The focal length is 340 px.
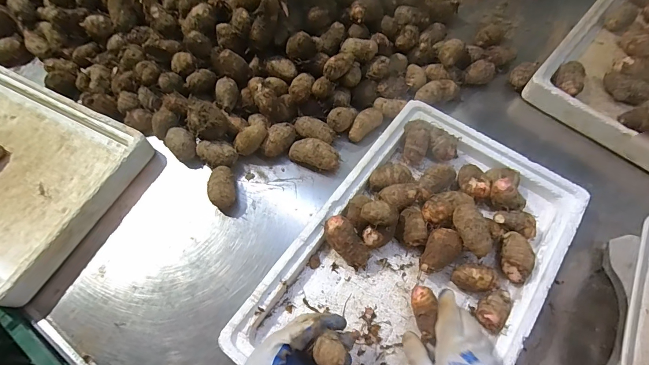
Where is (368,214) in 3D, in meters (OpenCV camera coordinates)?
(0.058, 0.042, 0.441)

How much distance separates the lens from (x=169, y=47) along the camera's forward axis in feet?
1.978

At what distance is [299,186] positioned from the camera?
551 millimetres

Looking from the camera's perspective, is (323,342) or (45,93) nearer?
(323,342)

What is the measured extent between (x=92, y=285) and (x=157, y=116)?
0.905 feet

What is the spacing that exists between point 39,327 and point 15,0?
2.094 ft

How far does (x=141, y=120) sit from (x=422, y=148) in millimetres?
484

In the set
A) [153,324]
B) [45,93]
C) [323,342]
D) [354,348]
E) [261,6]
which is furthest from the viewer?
[45,93]

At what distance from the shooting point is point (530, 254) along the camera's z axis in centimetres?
44.1

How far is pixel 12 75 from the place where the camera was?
616 mm

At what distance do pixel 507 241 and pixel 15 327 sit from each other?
0.683m

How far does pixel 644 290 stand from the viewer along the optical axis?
1.177ft

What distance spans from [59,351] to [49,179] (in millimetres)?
274

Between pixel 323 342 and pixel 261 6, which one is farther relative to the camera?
pixel 261 6

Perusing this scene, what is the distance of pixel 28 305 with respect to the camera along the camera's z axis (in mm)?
487

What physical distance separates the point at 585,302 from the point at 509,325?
5.88 inches

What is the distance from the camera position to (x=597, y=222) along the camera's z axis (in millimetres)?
512

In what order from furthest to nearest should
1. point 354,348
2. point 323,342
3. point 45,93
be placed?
point 45,93 → point 354,348 → point 323,342

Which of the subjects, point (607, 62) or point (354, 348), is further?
point (607, 62)

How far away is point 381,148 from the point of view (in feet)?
1.737

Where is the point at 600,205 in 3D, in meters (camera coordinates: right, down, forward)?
(0.430, 0.037, 0.527)

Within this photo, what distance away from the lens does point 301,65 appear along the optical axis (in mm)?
570

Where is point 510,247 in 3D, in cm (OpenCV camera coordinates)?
(24.7, 8.6, 44.9)
